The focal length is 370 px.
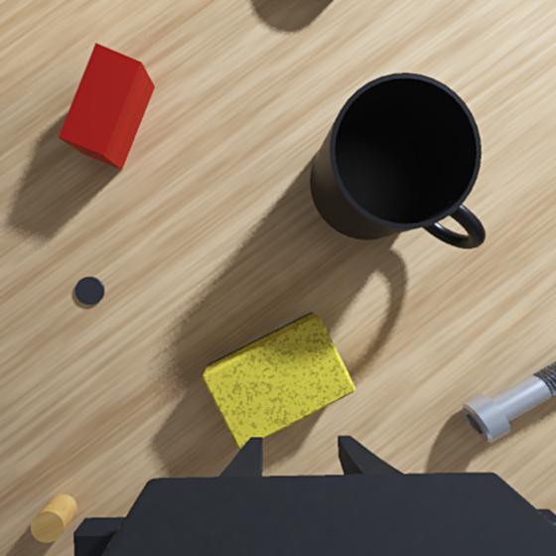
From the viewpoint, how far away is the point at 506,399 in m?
0.280

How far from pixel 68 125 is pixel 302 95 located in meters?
0.167

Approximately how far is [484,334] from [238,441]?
0.684 ft

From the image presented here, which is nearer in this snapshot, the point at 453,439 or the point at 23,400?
the point at 23,400

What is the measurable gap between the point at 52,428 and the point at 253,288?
18.4 centimetres

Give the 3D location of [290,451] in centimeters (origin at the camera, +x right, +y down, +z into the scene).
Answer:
(1.0, 13.5, 29.2)

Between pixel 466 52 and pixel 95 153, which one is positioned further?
pixel 466 52

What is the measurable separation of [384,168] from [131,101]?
188mm

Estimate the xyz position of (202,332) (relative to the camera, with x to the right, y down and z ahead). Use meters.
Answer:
(-0.058, 0.041, 0.286)

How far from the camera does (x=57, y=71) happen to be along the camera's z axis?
10.84 inches

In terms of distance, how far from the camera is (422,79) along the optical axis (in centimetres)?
21.5

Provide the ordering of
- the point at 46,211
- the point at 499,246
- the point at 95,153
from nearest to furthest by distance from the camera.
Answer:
the point at 95,153 < the point at 46,211 < the point at 499,246

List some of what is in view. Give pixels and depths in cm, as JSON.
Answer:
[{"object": "cylinder", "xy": [54, 518], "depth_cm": 26.2}, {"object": "sponge", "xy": [277, 379], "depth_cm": 25.9}, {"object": "block", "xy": [107, 106], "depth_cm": 24.5}, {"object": "coin", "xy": [89, 290], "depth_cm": 27.8}, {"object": "mug", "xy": [400, 162], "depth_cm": 28.9}, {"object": "bolt", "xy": [509, 404], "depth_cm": 27.7}]

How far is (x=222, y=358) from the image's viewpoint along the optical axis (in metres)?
0.277

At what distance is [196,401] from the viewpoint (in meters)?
0.287

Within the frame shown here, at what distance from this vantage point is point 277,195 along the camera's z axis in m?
0.287

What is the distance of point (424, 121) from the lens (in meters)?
0.253

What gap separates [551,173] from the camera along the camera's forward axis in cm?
30.1
